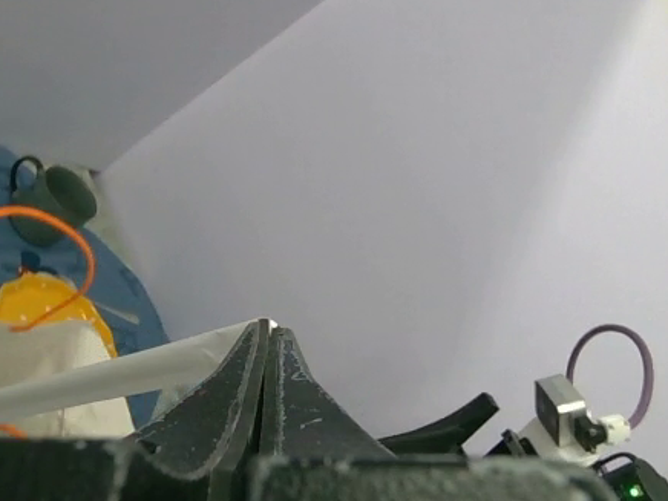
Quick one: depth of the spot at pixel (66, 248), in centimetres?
around 88 cm
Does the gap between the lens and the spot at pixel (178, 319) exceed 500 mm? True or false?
true
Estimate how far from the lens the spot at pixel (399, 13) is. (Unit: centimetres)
around 91 cm
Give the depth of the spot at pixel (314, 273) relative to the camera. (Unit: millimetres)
around 953 mm
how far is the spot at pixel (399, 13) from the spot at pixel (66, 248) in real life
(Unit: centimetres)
around 61 cm
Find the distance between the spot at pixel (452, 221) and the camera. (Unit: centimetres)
around 88 cm
